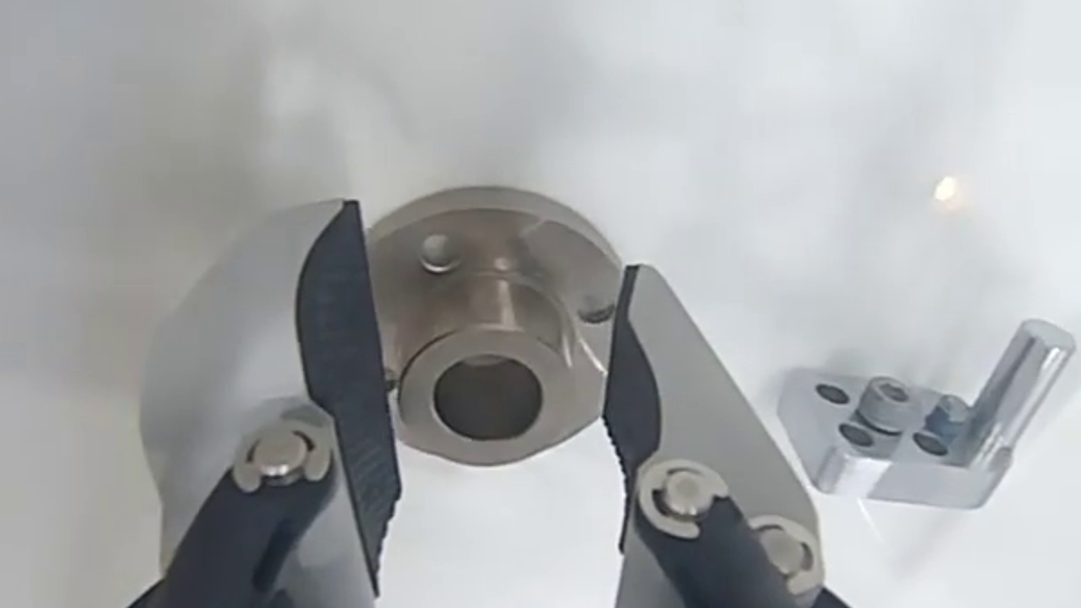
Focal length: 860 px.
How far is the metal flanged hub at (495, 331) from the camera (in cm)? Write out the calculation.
True span ≈ 4.7 cm
Edges: (495, 189), (495, 463)
Span in pixels = 463 - 189 = 274 px
Distance = focal length · true span / span in pixels = 860 · 4.7 / 274 = 14.8 cm
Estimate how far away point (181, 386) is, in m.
0.11
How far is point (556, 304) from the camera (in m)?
0.14
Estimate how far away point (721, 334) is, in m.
0.17
